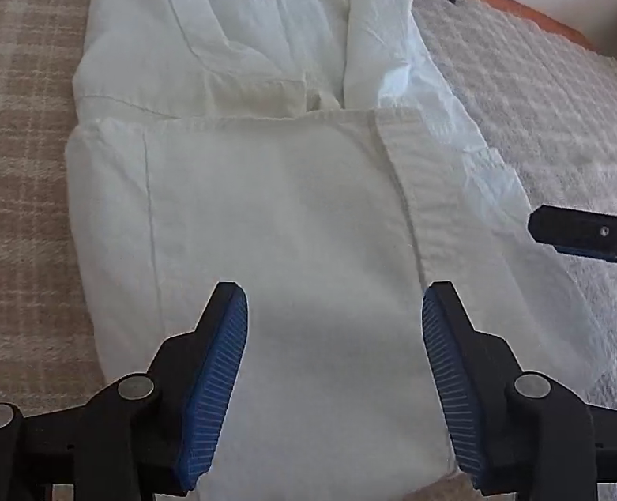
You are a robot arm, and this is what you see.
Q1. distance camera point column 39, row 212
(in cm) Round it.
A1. approximately 18 cm

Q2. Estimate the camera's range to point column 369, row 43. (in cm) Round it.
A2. approximately 30 cm

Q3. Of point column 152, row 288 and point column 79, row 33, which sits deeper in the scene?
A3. point column 79, row 33

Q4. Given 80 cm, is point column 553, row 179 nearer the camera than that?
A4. yes

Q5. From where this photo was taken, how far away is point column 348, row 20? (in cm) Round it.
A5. approximately 32 cm

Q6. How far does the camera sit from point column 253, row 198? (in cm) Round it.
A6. approximately 19 cm

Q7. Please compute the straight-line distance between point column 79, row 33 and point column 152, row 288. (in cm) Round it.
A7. approximately 17 cm

